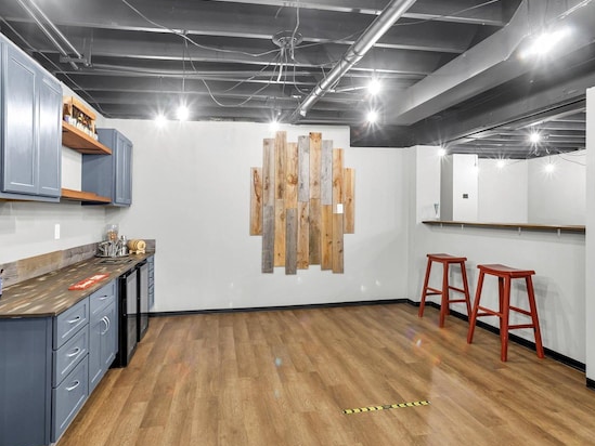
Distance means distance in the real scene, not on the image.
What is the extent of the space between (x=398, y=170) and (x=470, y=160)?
163cm

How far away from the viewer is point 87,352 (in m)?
2.37

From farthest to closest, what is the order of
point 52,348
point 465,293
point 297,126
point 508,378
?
1. point 297,126
2. point 465,293
3. point 508,378
4. point 52,348

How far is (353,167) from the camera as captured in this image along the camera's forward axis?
17.5ft

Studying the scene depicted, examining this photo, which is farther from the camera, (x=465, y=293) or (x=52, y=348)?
(x=465, y=293)

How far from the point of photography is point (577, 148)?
693 centimetres

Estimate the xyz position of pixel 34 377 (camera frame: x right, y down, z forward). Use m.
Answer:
(-1.40, 0.82, 1.88)

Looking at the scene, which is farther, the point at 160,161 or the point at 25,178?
the point at 160,161

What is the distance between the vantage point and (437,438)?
2.19 meters

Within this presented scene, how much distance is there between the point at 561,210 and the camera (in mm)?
7431

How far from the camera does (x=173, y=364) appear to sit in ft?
10.6

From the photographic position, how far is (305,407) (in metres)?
2.52

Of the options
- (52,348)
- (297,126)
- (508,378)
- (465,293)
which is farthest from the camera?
(297,126)

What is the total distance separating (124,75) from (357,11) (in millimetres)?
2347

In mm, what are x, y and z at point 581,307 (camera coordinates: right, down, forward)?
(2492, 746, 3167)

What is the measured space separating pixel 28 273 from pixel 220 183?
2553 mm

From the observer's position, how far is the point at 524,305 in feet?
12.1

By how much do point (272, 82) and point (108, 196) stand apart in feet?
7.06

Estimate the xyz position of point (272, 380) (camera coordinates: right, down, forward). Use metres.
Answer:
(-0.20, 1.29, 2.92)

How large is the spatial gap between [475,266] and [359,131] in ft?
7.98

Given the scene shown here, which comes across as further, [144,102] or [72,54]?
[144,102]

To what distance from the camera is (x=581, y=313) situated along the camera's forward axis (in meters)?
3.16

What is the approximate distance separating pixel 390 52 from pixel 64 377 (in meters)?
3.74
